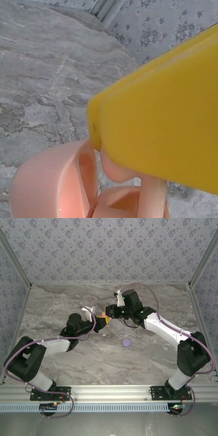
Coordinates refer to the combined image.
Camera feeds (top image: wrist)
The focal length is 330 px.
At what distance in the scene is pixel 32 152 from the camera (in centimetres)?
34.6

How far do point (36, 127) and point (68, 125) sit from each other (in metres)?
0.047

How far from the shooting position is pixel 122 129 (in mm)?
70

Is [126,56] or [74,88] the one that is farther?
[126,56]

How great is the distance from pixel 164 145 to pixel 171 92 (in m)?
0.011

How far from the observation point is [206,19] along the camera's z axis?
0.697 meters

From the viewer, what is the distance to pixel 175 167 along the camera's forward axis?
0.210 ft

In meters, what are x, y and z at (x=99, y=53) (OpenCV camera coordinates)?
(-0.017, -0.103, 0.627)

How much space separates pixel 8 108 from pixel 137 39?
1.586 feet

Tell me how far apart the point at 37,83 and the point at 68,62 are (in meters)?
0.104

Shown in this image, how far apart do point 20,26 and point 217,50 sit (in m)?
0.502

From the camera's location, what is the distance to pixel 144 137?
0.067 metres

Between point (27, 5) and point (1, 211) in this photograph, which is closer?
point (1, 211)

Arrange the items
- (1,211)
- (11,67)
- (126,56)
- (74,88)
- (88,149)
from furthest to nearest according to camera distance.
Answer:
(126,56)
(74,88)
(11,67)
(1,211)
(88,149)

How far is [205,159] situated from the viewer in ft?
0.197

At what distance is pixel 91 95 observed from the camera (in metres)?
0.498

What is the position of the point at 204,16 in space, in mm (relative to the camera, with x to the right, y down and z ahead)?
(200, -192, 698)

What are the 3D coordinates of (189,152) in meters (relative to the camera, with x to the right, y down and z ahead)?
(0.015, 0.008, 0.062)

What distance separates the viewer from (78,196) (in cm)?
7.9

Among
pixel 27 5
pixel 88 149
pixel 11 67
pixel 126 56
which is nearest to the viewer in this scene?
pixel 88 149

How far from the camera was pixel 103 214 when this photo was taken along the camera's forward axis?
84 millimetres

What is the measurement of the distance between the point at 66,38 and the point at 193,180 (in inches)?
21.53

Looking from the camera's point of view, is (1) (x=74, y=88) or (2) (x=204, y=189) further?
(1) (x=74, y=88)
